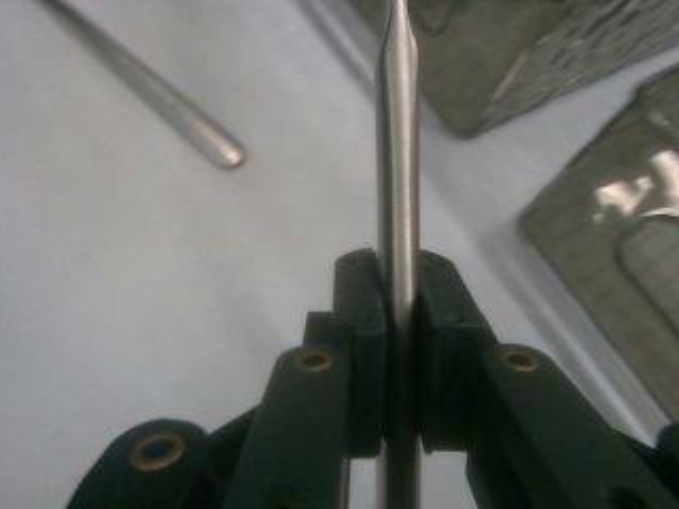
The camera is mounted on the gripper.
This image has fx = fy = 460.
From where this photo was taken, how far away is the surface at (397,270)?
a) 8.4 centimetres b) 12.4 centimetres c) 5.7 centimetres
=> a) 8.4 centimetres
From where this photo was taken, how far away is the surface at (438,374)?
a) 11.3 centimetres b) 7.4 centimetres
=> b) 7.4 centimetres
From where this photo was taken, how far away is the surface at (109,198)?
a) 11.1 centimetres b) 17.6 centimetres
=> b) 17.6 centimetres
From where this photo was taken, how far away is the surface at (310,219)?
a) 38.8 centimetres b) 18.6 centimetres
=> b) 18.6 centimetres
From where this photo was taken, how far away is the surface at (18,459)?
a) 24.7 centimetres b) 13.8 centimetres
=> b) 13.8 centimetres
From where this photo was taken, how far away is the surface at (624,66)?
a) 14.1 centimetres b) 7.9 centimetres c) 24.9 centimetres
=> c) 24.9 centimetres
